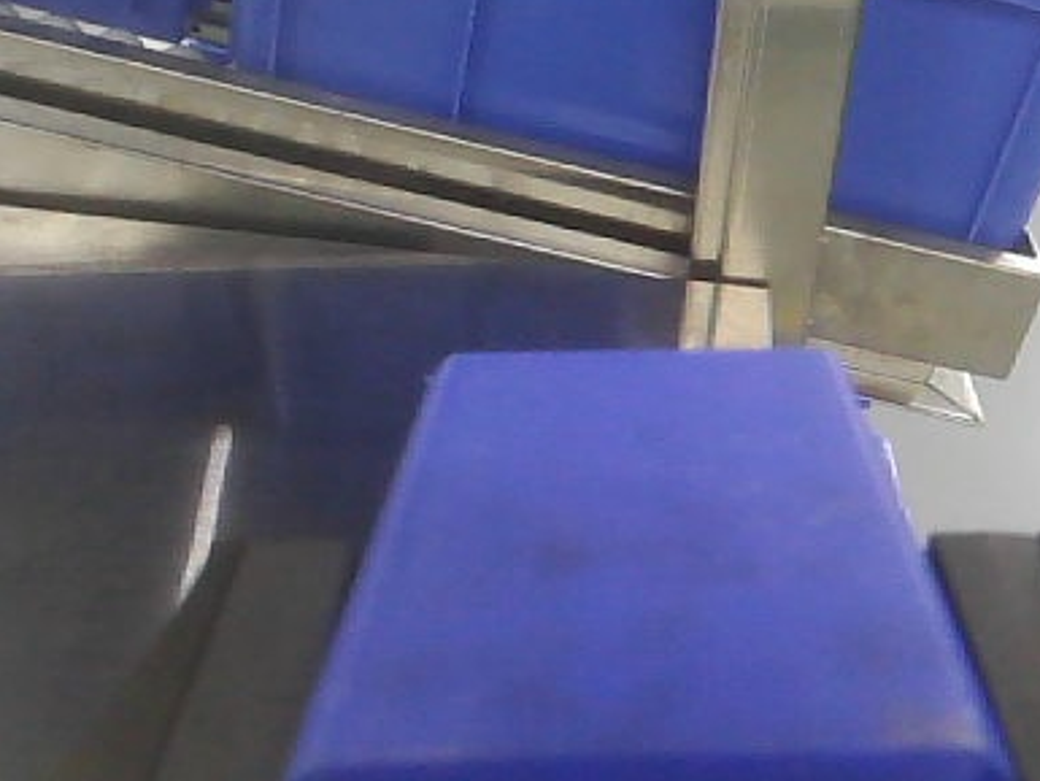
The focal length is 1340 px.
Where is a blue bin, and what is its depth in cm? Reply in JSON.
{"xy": [652, 698], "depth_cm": 8.1}
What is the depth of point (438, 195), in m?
0.70
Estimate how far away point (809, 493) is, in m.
0.10
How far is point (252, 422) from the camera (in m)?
0.53
